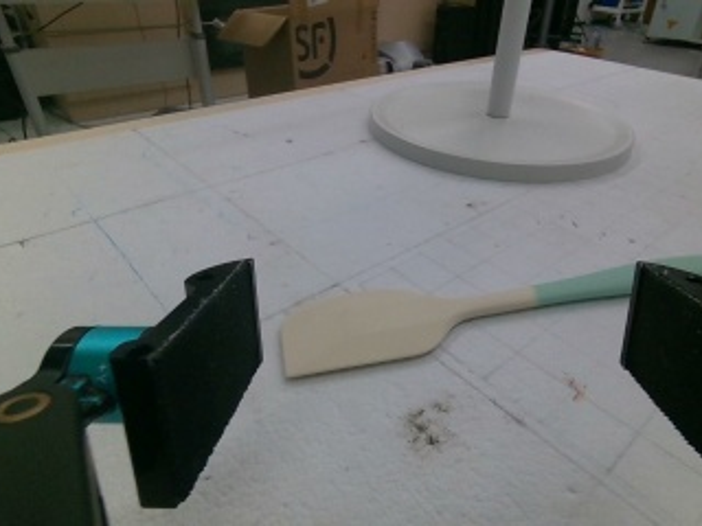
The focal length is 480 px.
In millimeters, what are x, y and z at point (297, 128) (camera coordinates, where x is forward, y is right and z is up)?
(385, -42, 107)

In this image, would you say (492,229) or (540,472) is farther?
(492,229)

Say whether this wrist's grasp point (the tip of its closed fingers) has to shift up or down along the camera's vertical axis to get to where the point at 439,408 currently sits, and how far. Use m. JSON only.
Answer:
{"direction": "down", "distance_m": 0.041}

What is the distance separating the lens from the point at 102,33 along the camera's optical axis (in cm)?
200.6

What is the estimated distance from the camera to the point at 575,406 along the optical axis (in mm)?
154

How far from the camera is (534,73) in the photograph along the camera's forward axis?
22.15 inches

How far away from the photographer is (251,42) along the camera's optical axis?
171.7 cm

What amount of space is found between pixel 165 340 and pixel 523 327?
151mm

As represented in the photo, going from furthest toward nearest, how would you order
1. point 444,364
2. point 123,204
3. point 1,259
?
point 123,204
point 1,259
point 444,364

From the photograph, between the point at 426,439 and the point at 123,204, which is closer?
the point at 426,439

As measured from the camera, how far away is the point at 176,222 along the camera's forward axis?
0.26 m

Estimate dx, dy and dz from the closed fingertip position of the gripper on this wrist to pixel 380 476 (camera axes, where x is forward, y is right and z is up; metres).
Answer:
(0.024, -0.012, -0.054)

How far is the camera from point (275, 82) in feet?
6.19

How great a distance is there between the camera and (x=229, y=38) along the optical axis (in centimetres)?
177.3

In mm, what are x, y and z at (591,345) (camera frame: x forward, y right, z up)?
(177, 94, -32)

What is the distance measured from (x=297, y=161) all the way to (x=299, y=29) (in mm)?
1620

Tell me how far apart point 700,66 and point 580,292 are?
4.13 meters

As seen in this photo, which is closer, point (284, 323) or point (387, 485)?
point (387, 485)

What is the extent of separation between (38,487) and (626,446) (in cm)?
15.2

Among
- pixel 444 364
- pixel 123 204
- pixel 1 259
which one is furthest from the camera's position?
pixel 123 204

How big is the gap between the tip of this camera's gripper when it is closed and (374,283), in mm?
100

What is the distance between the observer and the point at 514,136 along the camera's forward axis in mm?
338

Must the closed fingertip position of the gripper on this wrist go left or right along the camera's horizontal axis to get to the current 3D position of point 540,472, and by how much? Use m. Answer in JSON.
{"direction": "right", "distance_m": 0.036}

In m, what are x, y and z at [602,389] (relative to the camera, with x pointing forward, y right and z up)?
(0.160, 0.088, -0.045)

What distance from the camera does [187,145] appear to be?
1.149ft

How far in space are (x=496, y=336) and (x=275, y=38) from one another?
1837 millimetres

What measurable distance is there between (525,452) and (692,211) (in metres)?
0.22
